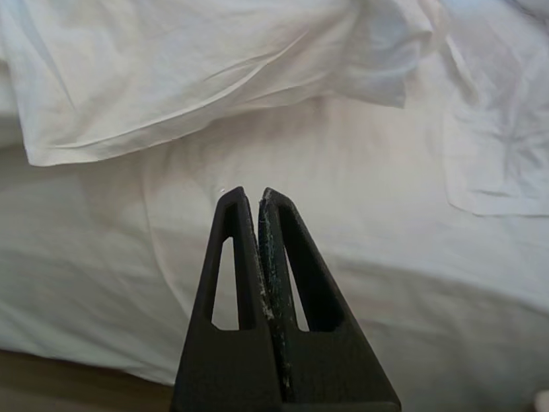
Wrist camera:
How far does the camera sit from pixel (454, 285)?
380mm
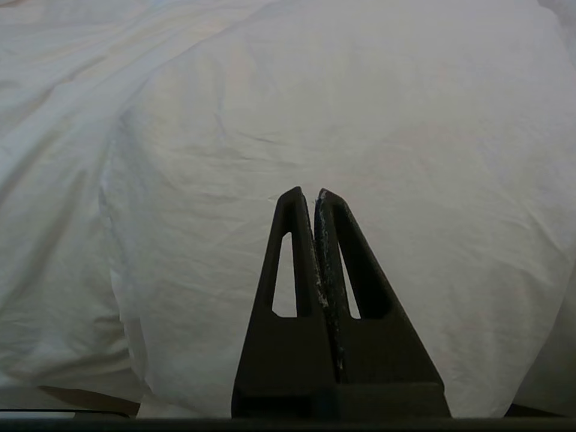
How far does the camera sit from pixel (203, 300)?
287mm
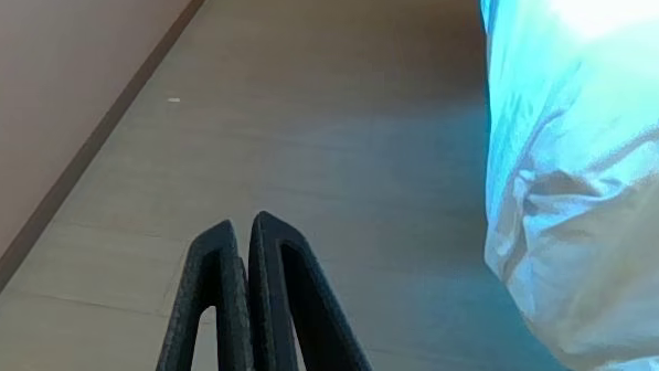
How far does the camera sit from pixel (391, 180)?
1497mm
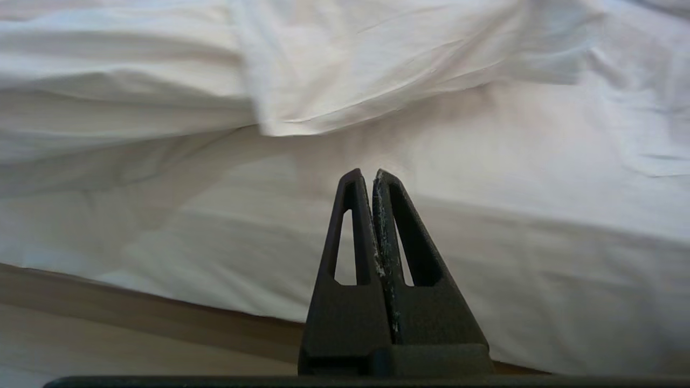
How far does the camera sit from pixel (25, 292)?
822mm
